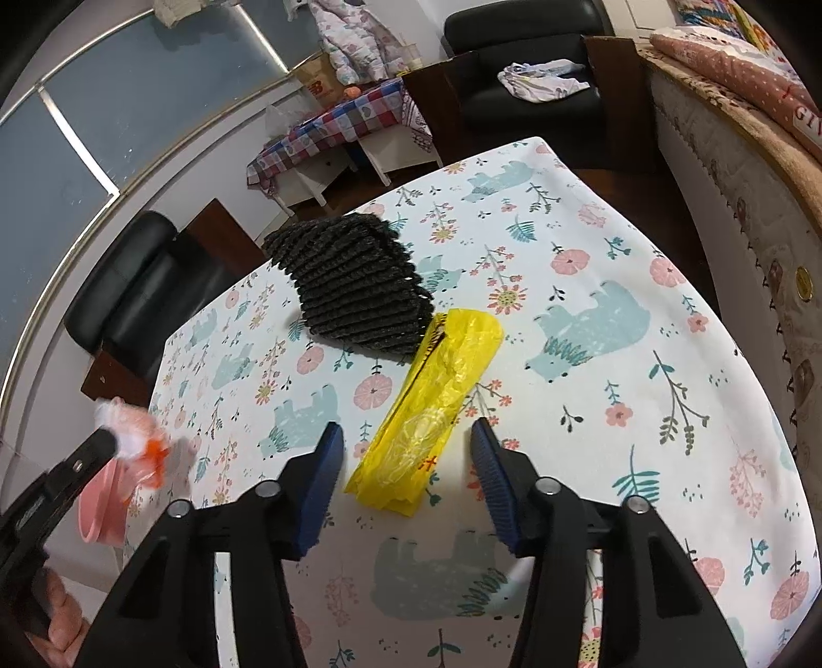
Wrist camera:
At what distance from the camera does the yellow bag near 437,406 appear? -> In camera coordinates, the yellow bag near 437,406 has a depth of 4.6 inches.
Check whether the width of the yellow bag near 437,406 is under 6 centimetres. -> Yes
